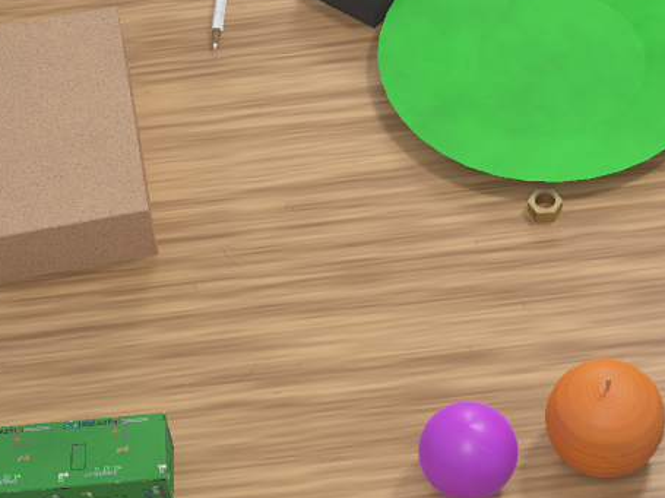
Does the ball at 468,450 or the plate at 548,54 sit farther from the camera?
plate

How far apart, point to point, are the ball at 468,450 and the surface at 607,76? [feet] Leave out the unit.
1

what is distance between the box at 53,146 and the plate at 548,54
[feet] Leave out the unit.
1

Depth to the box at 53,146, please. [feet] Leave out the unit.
4

